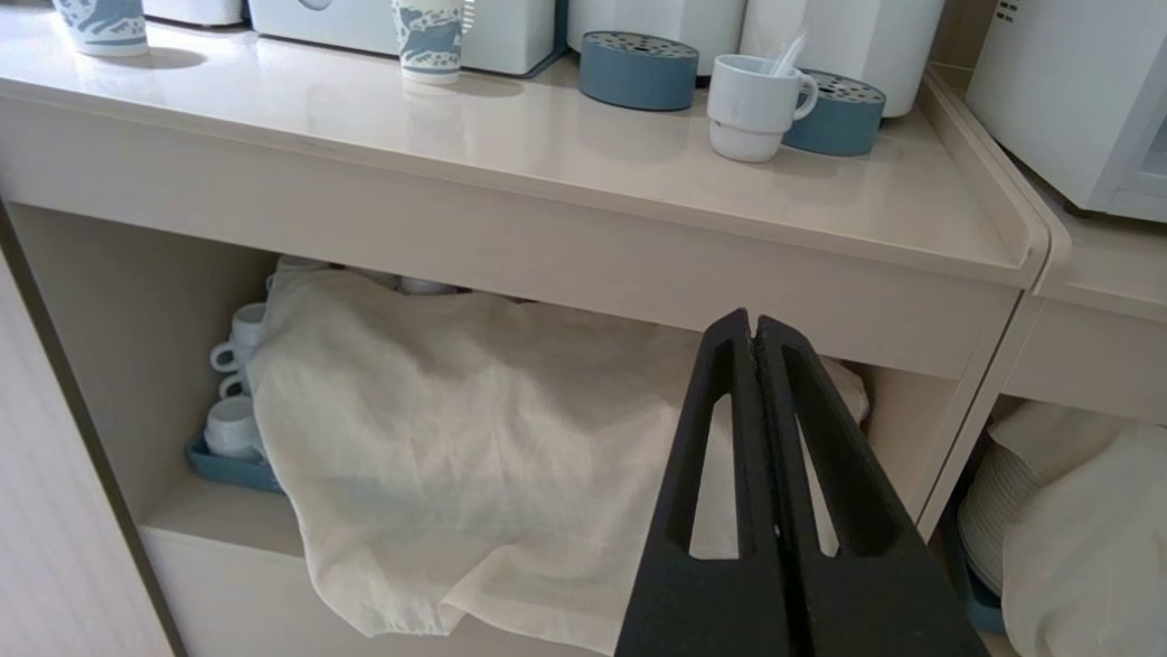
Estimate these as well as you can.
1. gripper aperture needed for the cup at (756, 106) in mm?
79
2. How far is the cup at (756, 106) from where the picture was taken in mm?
599
